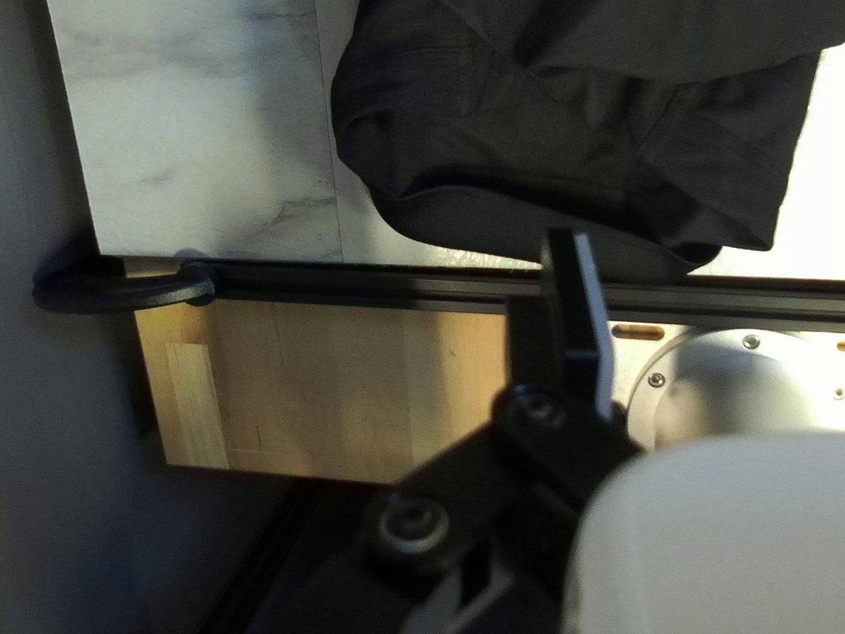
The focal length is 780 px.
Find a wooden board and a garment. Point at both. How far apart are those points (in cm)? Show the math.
Wooden board: pixel (304, 389), depth ≈ 50.6 cm
Garment: pixel (606, 1), depth ≈ 33.3 cm
Offset across the image ≈ 25.7 cm
Depth offset = 50.6 - 33.3 = 17.3 cm
Total distance = sqrt(offset across the image^2 + depth offset^2) = sqrt(25.7^2 + 17.3^2) = 31.0 cm
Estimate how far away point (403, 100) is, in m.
0.351
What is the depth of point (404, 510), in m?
0.092
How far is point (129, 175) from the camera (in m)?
0.459
